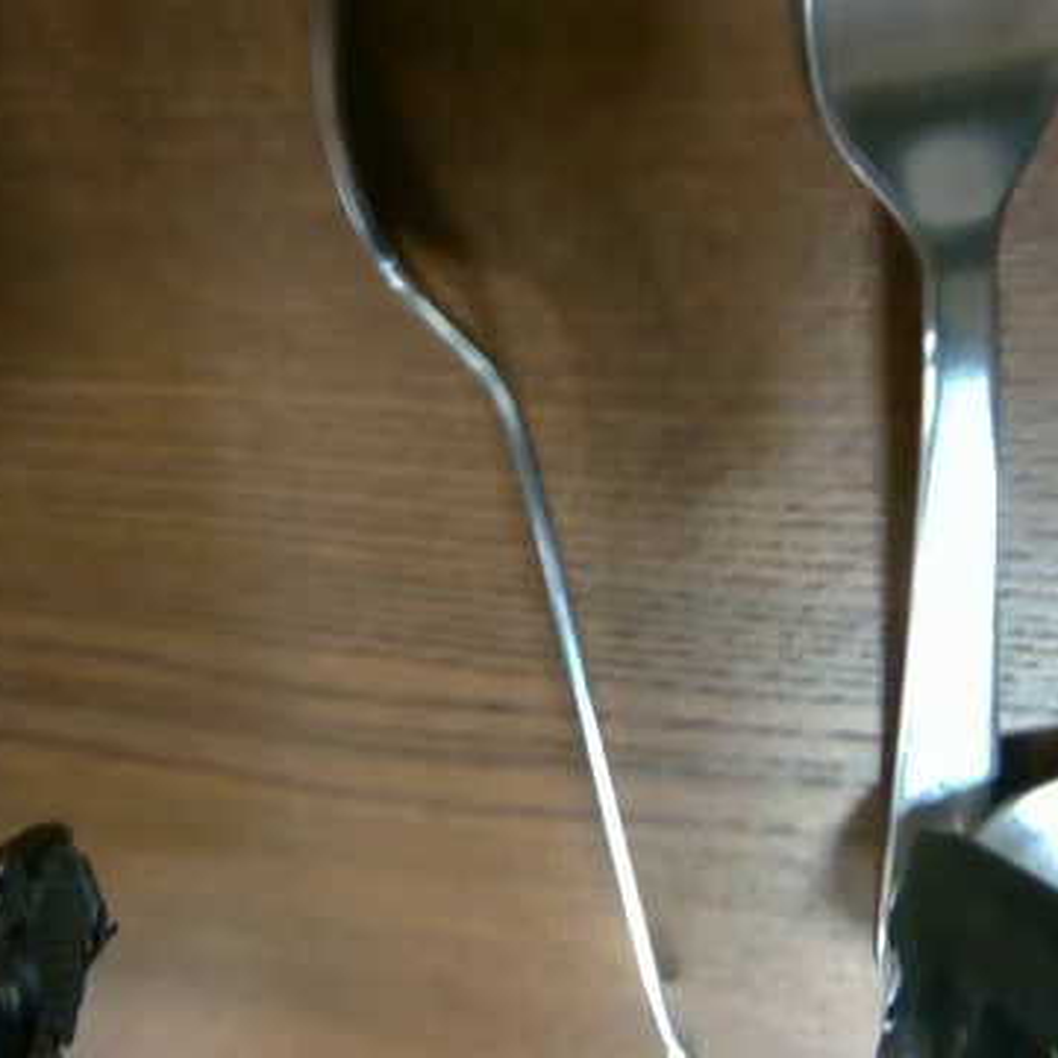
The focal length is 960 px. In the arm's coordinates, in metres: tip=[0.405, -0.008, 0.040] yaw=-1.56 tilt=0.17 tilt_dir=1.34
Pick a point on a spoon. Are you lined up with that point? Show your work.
Spoon: pixel (938, 72)
Going straight down, the gripper lands at: (543, 647)
Offset right in the picture ≈ 0.040 m
Offset up in the picture ≈ 0.075 m
Picture right, in the arm's axes = (cos(yaw), sin(yaw)) = (cos(-1.56), sin(-1.56)) = (0.011, -1.000)
Picture up, in the arm's axes = (-sin(yaw), cos(yaw)) = (1.000, 0.011)
Move = offset right × picture right + offset up × picture up = 0.040 × (0.011, -1.000) + 0.075 × (1.000, 0.011) = (0.075, -0.039) m
New position = tip + move = (0.405, -0.008) + (0.075, -0.039) = (0.480, -0.047) m
Distance to move = √(0.075² + (-0.039)²) = 0.085 m
Lined up (within 0.02 m)? 0.085 ≥ 0.02, so no
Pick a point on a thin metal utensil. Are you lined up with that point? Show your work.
Thin metal utensil: pixel (395, 280)
Going straight down, the gripper lands at: (543, 647)
Offset right in the picture ≈ -0.019 m
Offset up in the picture ≈ 0.051 m
Picture right, in the arm's axes = (cos(yaw), sin(yaw)) = (cos(-1.56), sin(-1.56)) = (0.011, -1.000)
Picture up, in the arm's axes = (-sin(yaw), cos(yaw)) = (1.000, 0.011)
Move = offset right × picture right + offset up × picture up = -0.019 × (0.011, -1.000) + 0.051 × (1.000, 0.011) = (0.051, 0.020) m
New position = tip + move = (0.405, -0.008) + (0.051, 0.020) = (0.456, 0.012) m
Distance to move = √(0.051² + 0.020²) = 0.055 m
Lined up (within 0.02 m)? 0.055 ≥ 0.02, so no
